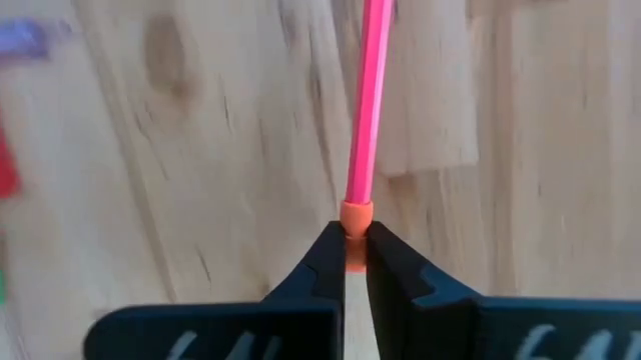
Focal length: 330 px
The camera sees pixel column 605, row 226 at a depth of 12 centimeters.
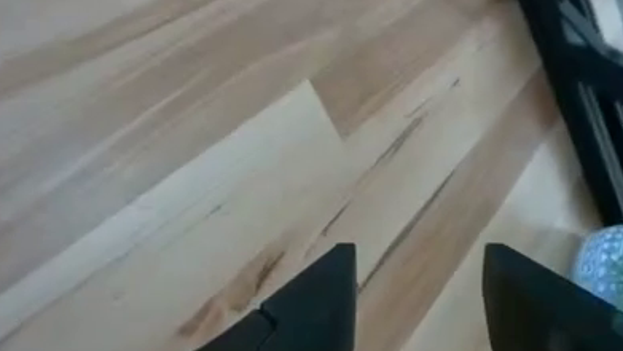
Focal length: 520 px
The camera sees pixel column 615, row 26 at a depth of 39 centimeters.
